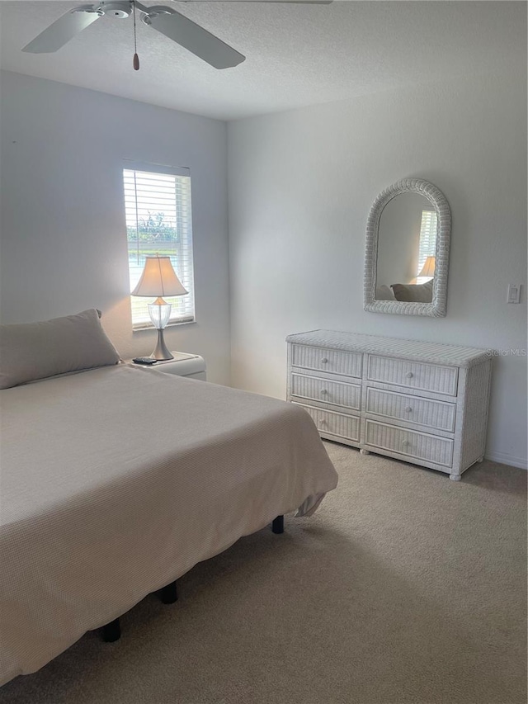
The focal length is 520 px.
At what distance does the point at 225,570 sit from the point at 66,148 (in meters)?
2.87

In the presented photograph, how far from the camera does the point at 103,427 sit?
225 centimetres

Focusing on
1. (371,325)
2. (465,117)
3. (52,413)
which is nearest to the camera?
(52,413)

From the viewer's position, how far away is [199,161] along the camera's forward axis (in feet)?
14.4

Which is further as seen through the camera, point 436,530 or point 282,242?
point 282,242

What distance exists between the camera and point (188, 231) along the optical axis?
14.5 feet

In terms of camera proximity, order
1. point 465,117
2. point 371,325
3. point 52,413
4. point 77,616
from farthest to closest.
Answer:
1. point 371,325
2. point 465,117
3. point 52,413
4. point 77,616

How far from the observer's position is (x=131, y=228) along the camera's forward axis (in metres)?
3.99

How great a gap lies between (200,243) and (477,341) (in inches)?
94.1

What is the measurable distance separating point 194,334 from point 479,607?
123 inches

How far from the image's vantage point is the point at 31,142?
10.9ft

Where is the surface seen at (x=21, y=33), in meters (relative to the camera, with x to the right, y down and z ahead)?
(-1.21, -1.58, 2.59)

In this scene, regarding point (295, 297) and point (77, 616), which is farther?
point (295, 297)

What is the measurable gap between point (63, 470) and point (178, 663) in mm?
771

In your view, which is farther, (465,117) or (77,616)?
(465,117)

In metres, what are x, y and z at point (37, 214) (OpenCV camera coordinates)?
(-1.48, -0.90, 3.42)

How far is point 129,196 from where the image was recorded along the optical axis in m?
3.95

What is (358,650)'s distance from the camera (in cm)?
185

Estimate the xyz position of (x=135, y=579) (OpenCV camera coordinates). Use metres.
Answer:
(-0.43, 0.77, 1.76)

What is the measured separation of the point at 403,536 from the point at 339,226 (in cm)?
236

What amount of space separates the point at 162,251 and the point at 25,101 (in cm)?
140

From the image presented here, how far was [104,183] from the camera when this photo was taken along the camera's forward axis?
3.75m

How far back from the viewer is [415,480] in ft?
10.5
